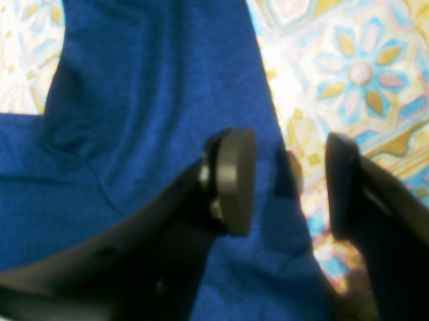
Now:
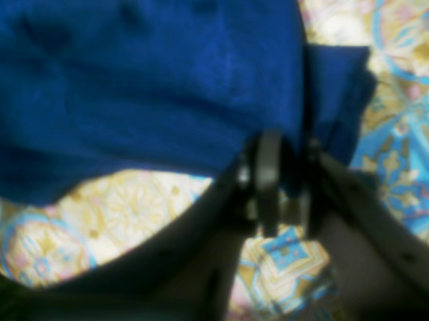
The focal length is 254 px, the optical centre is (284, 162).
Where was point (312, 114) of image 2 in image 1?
out of view
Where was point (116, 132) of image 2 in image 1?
out of view
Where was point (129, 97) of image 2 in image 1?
out of view
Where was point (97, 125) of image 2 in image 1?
out of view
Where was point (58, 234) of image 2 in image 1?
out of view
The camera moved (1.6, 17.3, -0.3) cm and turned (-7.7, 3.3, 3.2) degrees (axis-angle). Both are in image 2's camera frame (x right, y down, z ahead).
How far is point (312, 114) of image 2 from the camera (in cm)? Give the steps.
Same point in image 1: out of view, so can't triangulate
Estimated depth: about 17.0 cm
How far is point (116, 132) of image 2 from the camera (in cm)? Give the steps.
Same point in image 1: out of view, so can't triangulate
Estimated depth: about 16.8 cm
